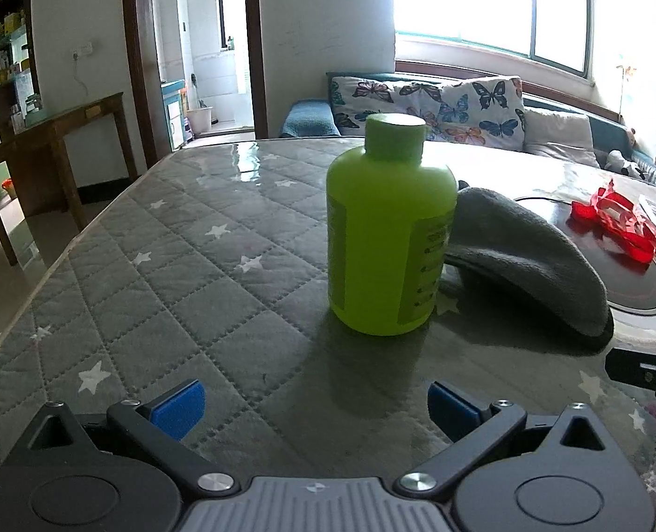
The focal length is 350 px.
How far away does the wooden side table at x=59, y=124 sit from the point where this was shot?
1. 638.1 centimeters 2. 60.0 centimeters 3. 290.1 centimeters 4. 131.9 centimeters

4

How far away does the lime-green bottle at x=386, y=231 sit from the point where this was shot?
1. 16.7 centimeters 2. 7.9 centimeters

1

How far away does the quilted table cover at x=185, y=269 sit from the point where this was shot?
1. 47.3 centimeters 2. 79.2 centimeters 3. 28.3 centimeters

3

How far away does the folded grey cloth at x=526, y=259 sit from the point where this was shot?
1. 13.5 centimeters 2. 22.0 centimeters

2

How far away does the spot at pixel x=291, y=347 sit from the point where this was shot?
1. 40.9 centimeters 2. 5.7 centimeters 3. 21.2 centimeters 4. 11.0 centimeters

3

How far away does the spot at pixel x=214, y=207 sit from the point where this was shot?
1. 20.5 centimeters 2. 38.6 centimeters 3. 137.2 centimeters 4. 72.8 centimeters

2

